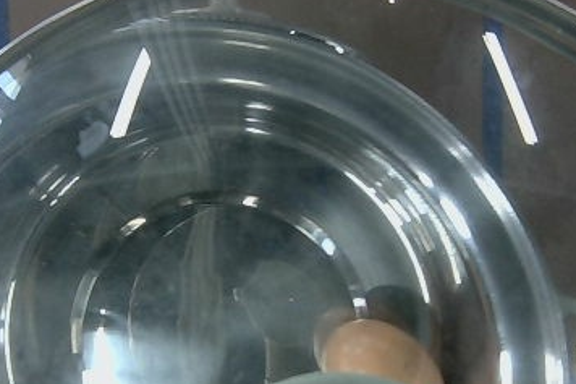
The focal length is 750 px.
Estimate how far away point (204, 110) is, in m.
0.21
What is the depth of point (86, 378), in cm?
22.7
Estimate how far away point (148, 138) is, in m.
0.21
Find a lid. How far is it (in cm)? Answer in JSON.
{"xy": [237, 154], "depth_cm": 22.7}
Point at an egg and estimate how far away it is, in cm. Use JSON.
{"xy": [369, 347], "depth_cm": 25.9}
